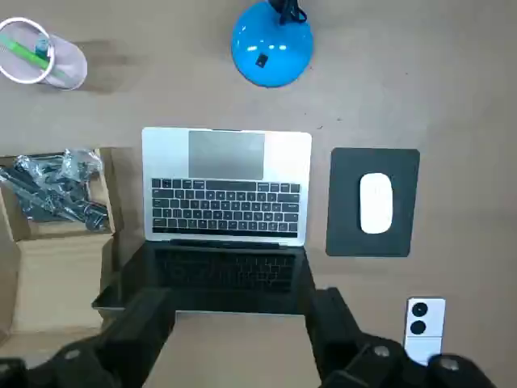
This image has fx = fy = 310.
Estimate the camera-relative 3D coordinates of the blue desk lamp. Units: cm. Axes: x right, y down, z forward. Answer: (1.8, -27.0, 52.8)
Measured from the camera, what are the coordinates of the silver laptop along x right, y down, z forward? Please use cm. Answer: (-7.8, -2.2, 57.6)
